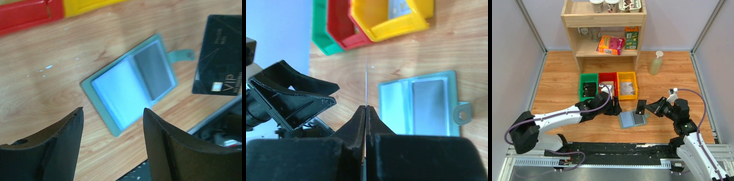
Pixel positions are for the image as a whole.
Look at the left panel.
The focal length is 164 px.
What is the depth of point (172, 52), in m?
0.295
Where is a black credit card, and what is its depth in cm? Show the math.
Pixel: (229, 56)
Endpoints: (218, 94), (236, 15)
Apparent size = sqrt((236 - 218)^2 + (94 - 15)^2) = 81 px
Real size ≈ 8.3 cm
Depth = focal length * real size / apparent size = 164 * 8.3 / 81 = 16.8 cm
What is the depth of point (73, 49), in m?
0.220
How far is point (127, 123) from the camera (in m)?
0.261
